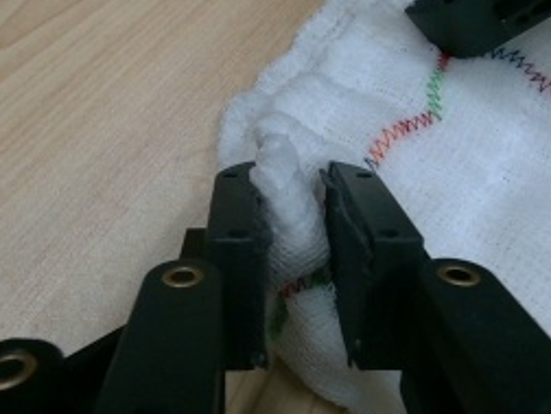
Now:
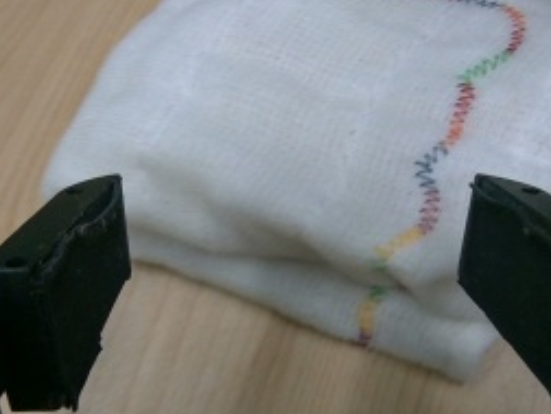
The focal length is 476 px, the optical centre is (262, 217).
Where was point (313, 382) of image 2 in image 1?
out of view
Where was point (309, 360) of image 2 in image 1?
out of view
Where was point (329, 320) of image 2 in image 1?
out of view
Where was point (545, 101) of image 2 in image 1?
out of view
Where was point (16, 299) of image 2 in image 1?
on the gripper
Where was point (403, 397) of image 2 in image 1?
out of view
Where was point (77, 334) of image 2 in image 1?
on the gripper
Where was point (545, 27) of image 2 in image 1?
out of view
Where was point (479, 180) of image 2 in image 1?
on the gripper
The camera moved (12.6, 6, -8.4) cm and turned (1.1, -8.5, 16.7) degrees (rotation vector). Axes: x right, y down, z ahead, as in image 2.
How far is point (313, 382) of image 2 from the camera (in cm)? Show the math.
In image 1: out of view, so can't triangulate
Depth: about 12.9 cm
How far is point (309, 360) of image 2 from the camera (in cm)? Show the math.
In image 1: out of view, so can't triangulate
Depth: about 13.2 cm
